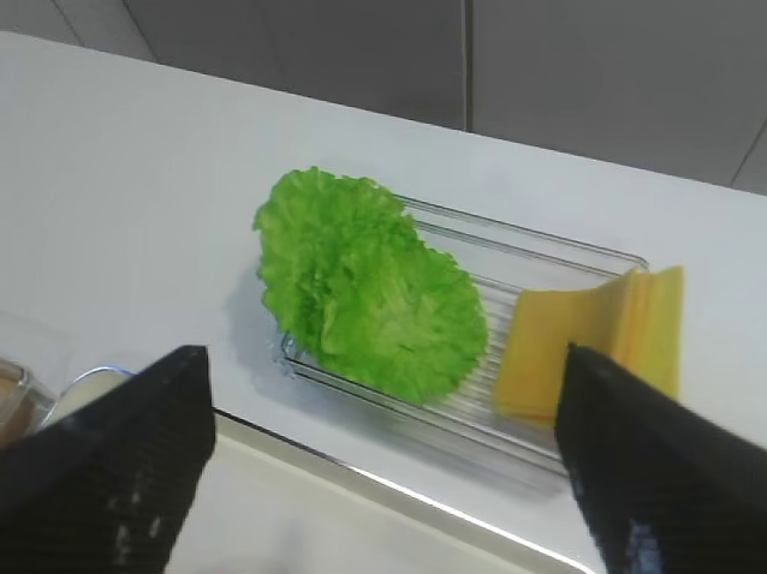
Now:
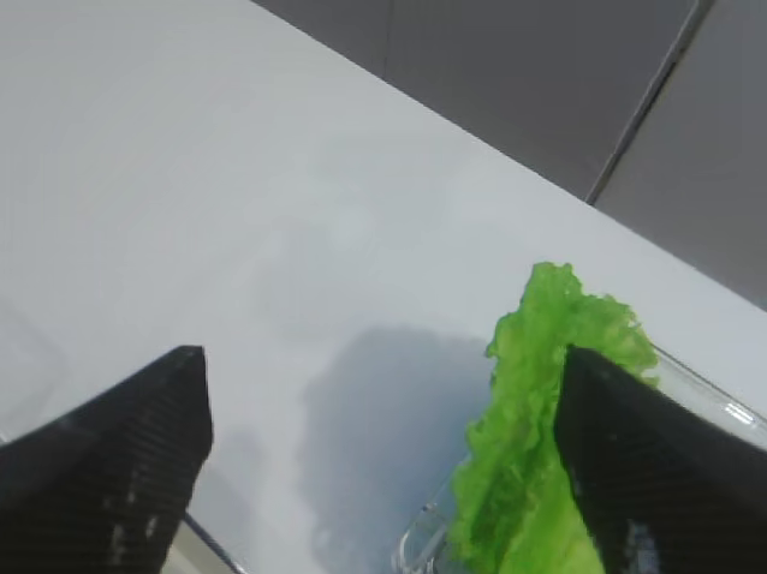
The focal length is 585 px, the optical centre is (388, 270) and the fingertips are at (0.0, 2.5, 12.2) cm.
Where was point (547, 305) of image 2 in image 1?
[300, 193]
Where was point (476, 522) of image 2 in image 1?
[302, 323]
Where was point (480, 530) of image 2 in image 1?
[306, 326]
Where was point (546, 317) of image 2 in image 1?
[301, 201]
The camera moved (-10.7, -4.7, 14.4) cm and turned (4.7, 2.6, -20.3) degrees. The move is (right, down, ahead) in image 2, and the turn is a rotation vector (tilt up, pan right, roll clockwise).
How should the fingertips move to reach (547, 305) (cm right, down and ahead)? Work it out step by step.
Match in image 1: (300, 193)
Lens distortion: small
Without the rotation = (300, 193) rotated by (-4.7, -2.6, 20.3) degrees = (298, 210)
Disparity in x = 298 - 547 = -249 px
Pixels from centre = 298 - 388 = -90 px
Depth = (focal length * move right - pixels from centre * move ahead) / disparity = (585 * (-10.7) - (-90) * 14.4) / (-249) = (-6259.5 - (-1296)) / (-249) = -4963.5 / (-249) = 19.9 cm
Right of the camera = (x - centre x) * depth / focal length = (547 - 388) * 19.9 / 585 = 5.4 cm
Down from the camera = (y - centre y) * depth / focal length = (305 - 270) * 19.9 / 585 = 1.2 cm
From the fingertips = (right, down, depth) - fingertips = (5.4, 1.2, 19.9) - (0.0, 2.5, 12.2) = (5.4, -1.3, 7.7) cm
Between the fingers? no
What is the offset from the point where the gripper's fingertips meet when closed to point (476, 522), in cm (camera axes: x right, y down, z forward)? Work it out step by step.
Match in image 1: (302, 323)
Lens distortion: small
Without the rotation = (302, 323) rotated by (-4.7, -2.6, 20.3) degrees = (253, 333)
Disparity in x = 253 - 476 = -223 px
Pixels from centre = 253 - 388 = -135 px
Depth = (focal length * move right - pixels from centre * move ahead) / disparity = (585 * (-10.7) - (-135) * 14.4) / (-223) = (-6259.5 - (-1944)) / (-223) = -4315.5 / (-223) = 19.4 cm
Right of the camera = (x - centre x) * depth / focal length = (476 - 388) * 19.4 / 585 = 2.9 cm
Down from the camera = (y - centre y) * depth / focal length = (522 - 270) * 19.4 / 585 = 8.4 cm
From the fingertips = (right, down, depth) - fingertips = (2.9, 8.4, 19.4) - (0.0, 2.5, 12.2) = (2.9, 5.9, 7.2) cm
Between the fingers? no
